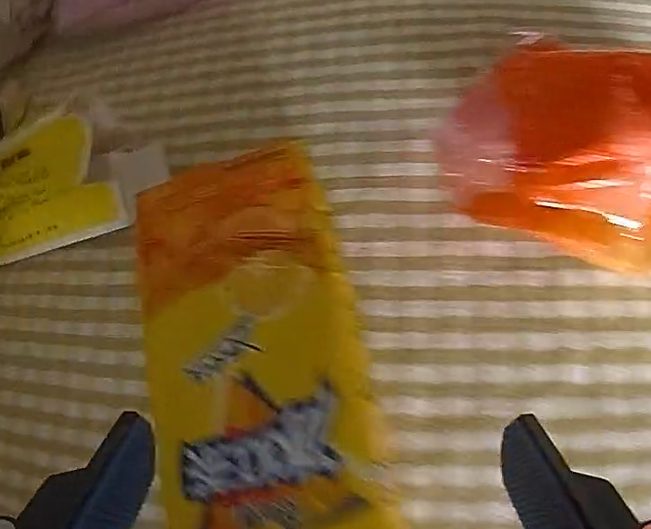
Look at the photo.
Prompt: what is distance of the yellow packet near (x=272, y=395) to the camera
[meters] No need to be exact. Number only.
Response: 0.13

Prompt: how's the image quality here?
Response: Blurry, with dim lighting.

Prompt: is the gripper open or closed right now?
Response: The gripper is open, with its two fingers well apart.

Prompt: By what amount is the point at (x=54, y=64) deeper than the yellow leaflet near (x=15, y=210) (meters)? No need to be exact. Number only.
Response: 0.07

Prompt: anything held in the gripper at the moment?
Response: Nothing, no object is gripped.

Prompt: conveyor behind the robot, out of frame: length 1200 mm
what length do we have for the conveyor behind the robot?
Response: The conveyor is listed as 1200 mm long.

